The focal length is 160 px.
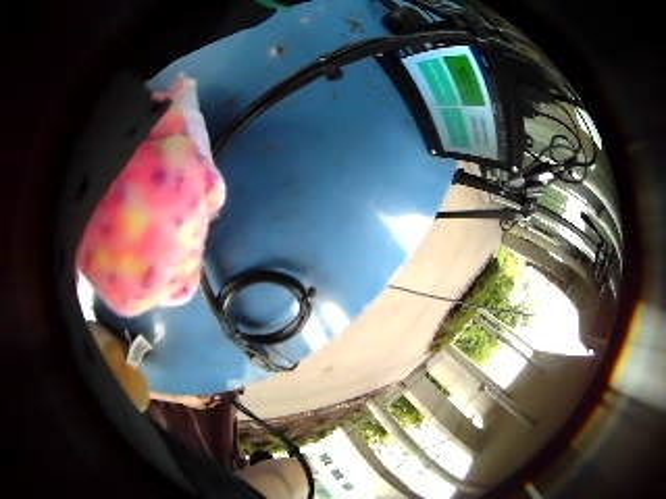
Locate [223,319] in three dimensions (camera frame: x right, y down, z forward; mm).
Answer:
(-93, 64, 103)

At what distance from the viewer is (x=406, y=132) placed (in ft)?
0.42

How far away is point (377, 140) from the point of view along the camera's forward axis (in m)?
0.12

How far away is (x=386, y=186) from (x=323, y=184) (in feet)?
0.20

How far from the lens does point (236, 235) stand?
4.01 inches

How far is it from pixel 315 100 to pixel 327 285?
0.16 meters

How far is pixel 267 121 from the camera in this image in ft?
0.28

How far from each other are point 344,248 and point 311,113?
0.11 meters

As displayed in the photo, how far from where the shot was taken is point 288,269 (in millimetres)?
131

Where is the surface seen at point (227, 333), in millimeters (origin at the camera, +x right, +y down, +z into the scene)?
(-100, 85, 112)

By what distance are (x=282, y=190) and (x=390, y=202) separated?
0.329ft

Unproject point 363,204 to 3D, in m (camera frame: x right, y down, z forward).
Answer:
(0.021, -0.031, 0.138)

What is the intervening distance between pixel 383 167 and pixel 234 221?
5.07 inches

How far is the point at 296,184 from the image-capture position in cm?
10.9

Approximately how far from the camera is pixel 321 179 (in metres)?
0.12

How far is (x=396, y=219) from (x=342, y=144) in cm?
9.3

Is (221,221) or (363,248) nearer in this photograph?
(221,221)

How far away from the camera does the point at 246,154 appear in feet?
0.29

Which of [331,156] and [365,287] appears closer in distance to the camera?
[331,156]

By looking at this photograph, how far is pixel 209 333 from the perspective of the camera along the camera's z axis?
4.39 inches
